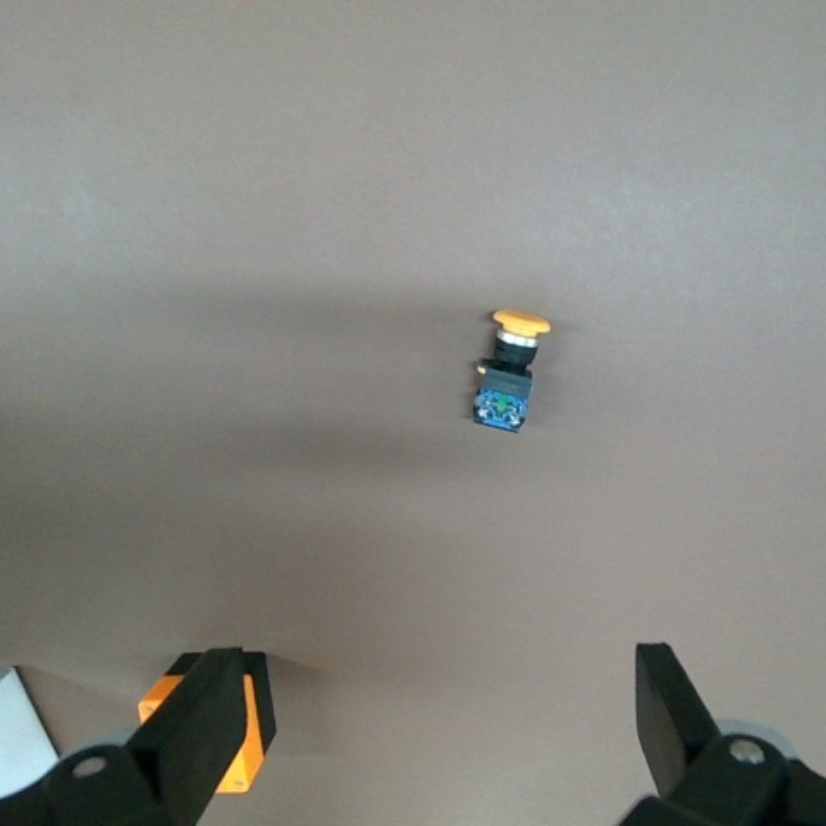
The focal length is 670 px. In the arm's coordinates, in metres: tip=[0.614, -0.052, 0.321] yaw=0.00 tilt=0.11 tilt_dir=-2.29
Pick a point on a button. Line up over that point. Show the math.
Button: at (510, 370)
Where the gripper would land: (495, 417)
Gap right in the image: about 0.011 m
Gap up in the image: about 0.032 m
Image right, in the arm's axes = (cos(yaw), sin(yaw)) = (cos(0.00), sin(0.00)) = (1.000, 0.000)
Image up, in the arm's axes = (-sin(yaw), cos(yaw)) = (0.000, 1.000)
Move = gap right * image right + gap up * image up = 0.011 * (1.000, 0.000) + 0.032 * (0.000, 1.000) = (0.011, 0.032) m
Goal = tip + move = (0.614, -0.052) + (0.011, 0.032) = (0.625, -0.020) m
Length of the move = sqrt(0.011^2 + 0.032^2) = 0.034 m
Already lined up (within 0.02 m)? 0.034 >= 0.02, so no
